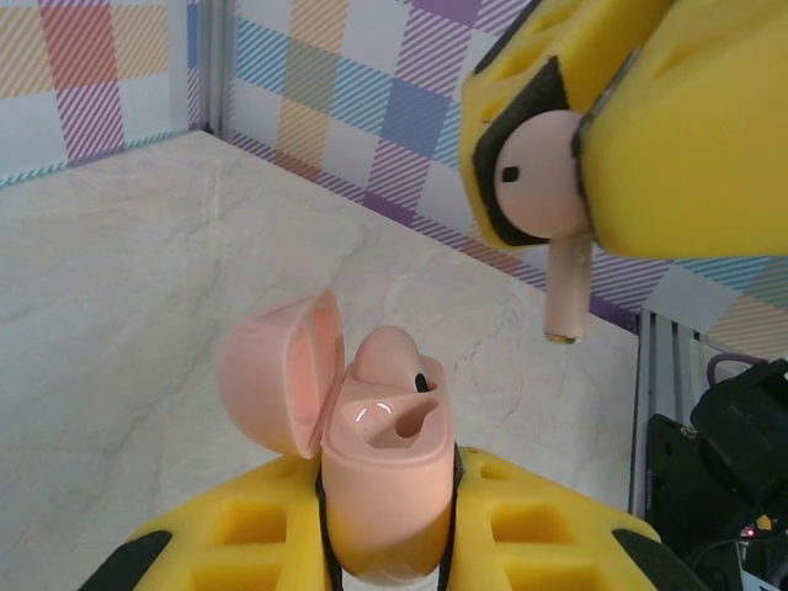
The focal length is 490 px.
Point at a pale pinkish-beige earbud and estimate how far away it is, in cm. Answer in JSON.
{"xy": [539, 200], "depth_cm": 6.1}
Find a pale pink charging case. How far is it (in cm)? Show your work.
Pixel: (384, 434)
Opposite edges: (273, 309), (446, 539)
Span in the image = √((446 - 273)² + (539 - 309)²) = 288 px
Physical span ≈ 4.3 cm
Depth = focal length · physical span / span in the image = 490 · 4.3 / 288 = 7.3 cm
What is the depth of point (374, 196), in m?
0.770
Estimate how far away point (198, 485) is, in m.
0.330
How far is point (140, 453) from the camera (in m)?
0.337
